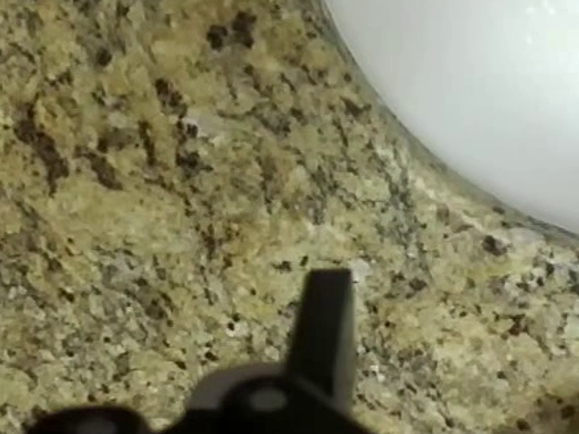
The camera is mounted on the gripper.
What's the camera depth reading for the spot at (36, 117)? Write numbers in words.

Four hundred nine millimetres

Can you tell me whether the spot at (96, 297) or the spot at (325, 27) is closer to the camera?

The spot at (325, 27)

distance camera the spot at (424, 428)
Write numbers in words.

Four hundred eighteen millimetres

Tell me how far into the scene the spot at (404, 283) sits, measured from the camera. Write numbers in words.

Three hundred ninety-two millimetres

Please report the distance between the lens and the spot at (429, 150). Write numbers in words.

Three hundred eighty-five millimetres

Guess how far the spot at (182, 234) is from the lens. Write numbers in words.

Four hundred twelve millimetres

